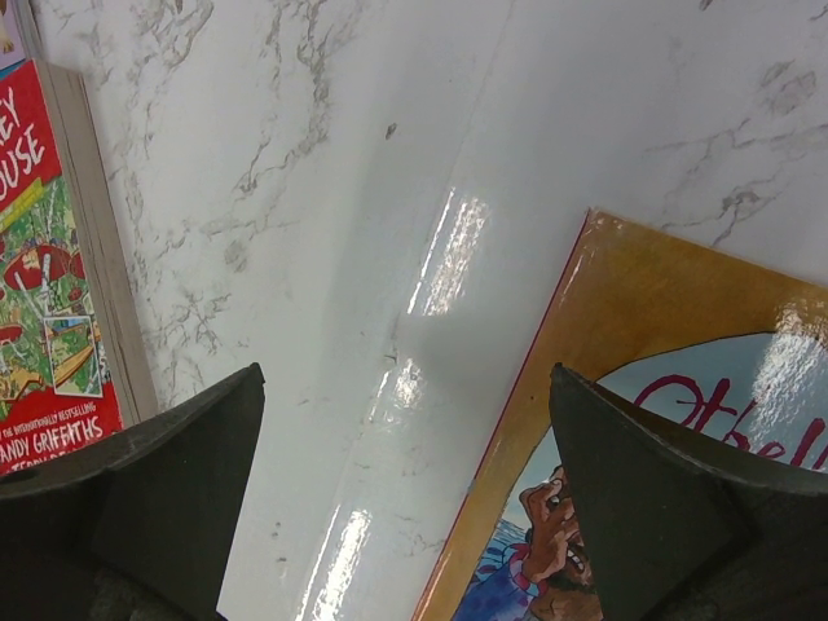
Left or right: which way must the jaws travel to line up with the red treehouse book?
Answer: left
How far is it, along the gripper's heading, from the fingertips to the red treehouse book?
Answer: 4.6 cm
